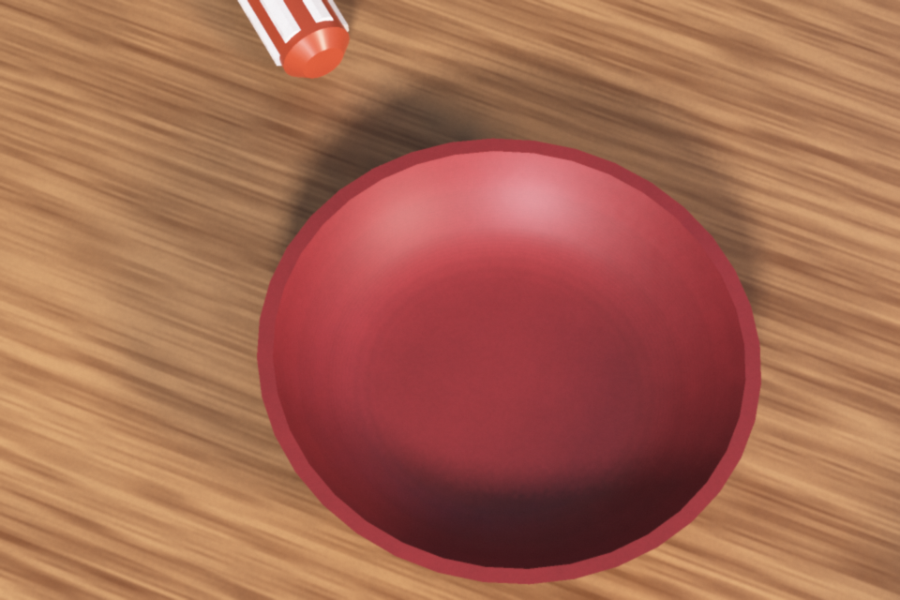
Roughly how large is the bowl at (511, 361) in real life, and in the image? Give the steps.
Actual span ≈ 9.5 cm
Edges: (257, 361), (759, 361)
Span in pixels = 759 − 257 = 502 px
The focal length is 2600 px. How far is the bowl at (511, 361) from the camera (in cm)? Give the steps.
Distance from the camera = focal length × actual span / span in pixels = 2600 × 9.5 / 502 = 49.2 cm
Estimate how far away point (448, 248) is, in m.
0.518
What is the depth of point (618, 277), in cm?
51.6
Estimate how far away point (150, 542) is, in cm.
49.0
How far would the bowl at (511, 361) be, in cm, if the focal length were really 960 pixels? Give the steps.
Distance from the camera = focal length × actual span / span in pixels = 960 × 9.5 / 502 = 18.2 cm
